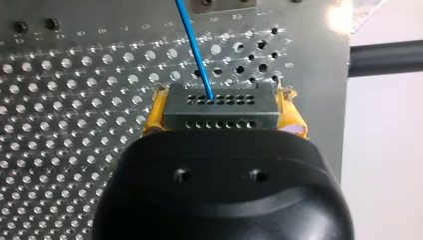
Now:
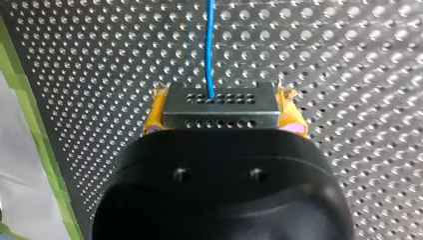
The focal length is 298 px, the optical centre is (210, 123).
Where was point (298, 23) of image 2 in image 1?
out of view
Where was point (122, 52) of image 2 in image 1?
out of view
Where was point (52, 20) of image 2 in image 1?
out of view
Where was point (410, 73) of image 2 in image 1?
[75, 188]
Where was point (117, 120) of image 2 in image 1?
out of view
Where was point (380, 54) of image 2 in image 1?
[47, 176]
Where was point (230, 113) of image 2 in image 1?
moved
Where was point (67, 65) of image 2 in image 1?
out of view
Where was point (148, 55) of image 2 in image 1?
out of view
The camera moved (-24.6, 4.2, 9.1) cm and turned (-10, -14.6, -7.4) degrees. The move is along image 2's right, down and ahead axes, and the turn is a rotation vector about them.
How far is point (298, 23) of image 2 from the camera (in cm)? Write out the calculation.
In image 1: out of view, so can't triangulate
Depth by eye ≈ 28.9 cm
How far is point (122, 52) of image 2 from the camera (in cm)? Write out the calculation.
In image 1: out of view, so can't triangulate
Depth by eye ≈ 38.0 cm
